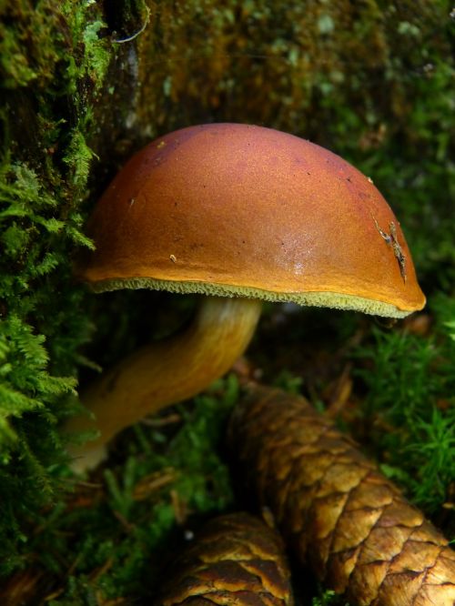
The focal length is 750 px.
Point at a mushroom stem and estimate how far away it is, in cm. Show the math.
Location: (164, 373)
Edge pixels: (69, 448), (258, 302)
Size in the image = √((258 − 69)² + (448 − 302)²) = 239 px
Actual size ≈ 6.6 cm
Depth = focal length × actual size ÷ size in the image = 750 × 6.6 ÷ 239 = 20.7 cm
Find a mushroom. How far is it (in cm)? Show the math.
Location: (233, 255)
Edge pixels: (69, 424), (364, 176)
Size in the image = √((364 − 69)² + (424 − 176)²) = 385 px
Actual size ≈ 8.6 cm
Depth = focal length × actual size ÷ size in the image = 750 × 8.6 ÷ 385 = 16.8 cm
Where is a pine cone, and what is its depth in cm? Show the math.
Location: (230, 566)
Edge pixels: (166, 582), (283, 555)
Size in the image = √((283 − 166)² + (582 − 555)²) = 120 px
Actual size ≈ 2.8 cm
Depth = focal length × actual size ÷ size in the image = 750 × 2.8 ÷ 120 = 17.5 cm
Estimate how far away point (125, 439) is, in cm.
23.9
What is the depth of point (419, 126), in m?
0.26
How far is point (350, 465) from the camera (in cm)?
19.4
